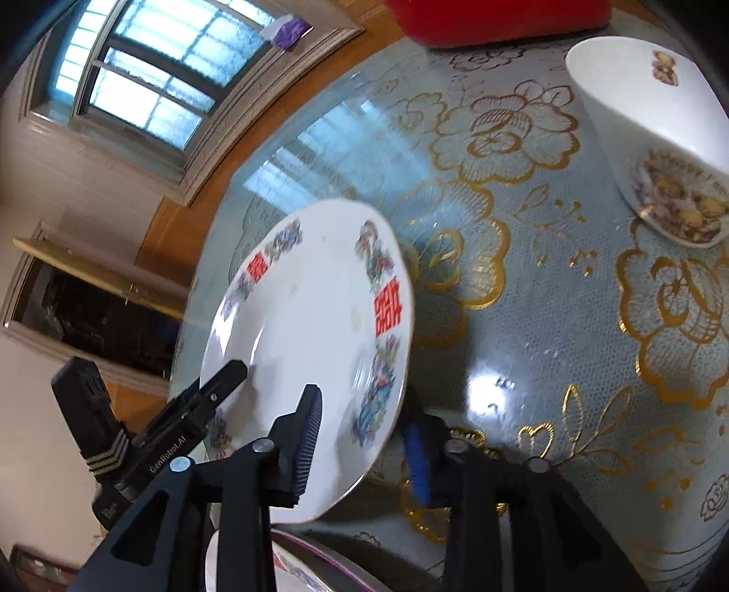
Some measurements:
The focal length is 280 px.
Farther one, the spot at pixel (408, 133) or the spot at pixel (469, 149)? Tell me briefly.
It's the spot at pixel (408, 133).
Farther one, the spot at pixel (540, 426) or the spot at pixel (160, 350)? Tell me briefly.
It's the spot at pixel (160, 350).
Farther one, the spot at pixel (279, 446) or the spot at pixel (205, 197)? Tell me briefly.
It's the spot at pixel (205, 197).
depth of the spot at pixel (213, 161)
Measure in cm. No need to be exact. Tell me briefly.
115cm, roughly.
